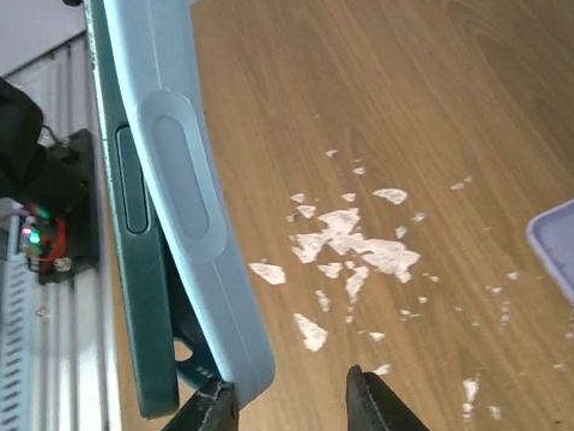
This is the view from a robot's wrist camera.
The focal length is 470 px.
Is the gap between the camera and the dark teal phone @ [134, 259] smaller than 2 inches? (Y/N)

N

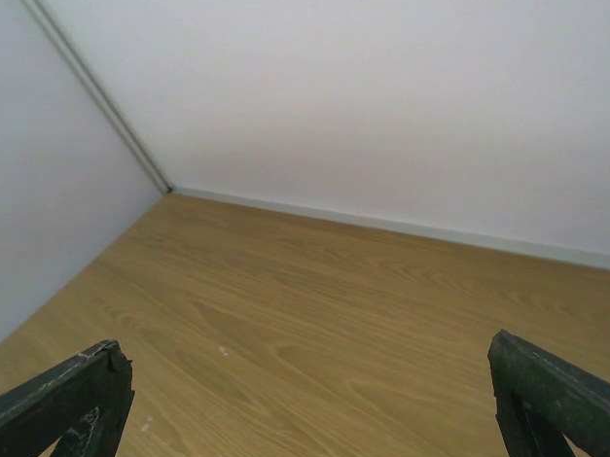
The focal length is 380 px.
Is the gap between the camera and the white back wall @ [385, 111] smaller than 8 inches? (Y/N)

N

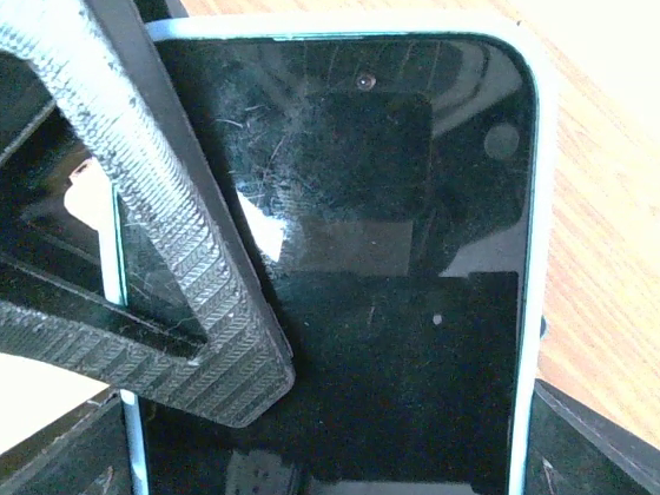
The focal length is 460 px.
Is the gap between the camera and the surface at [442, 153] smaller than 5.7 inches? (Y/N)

Y

